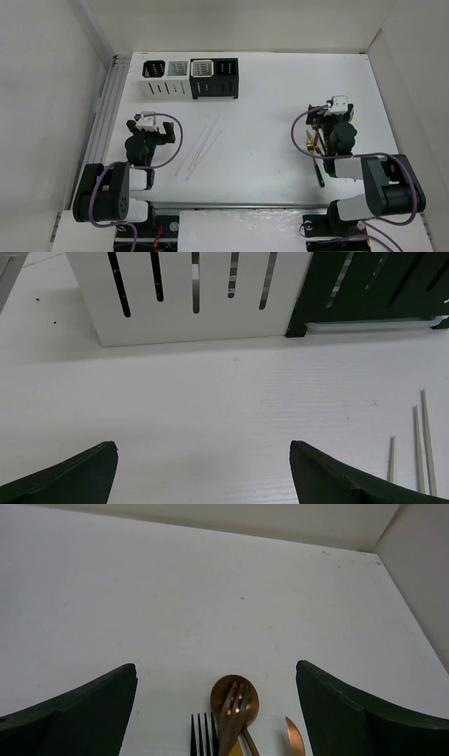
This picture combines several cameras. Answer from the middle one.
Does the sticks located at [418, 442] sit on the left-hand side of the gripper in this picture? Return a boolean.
false

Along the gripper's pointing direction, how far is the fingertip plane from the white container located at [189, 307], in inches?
6.2 inches

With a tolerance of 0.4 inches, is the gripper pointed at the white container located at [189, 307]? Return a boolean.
false

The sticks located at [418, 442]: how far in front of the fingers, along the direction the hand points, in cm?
5.1 centimetres

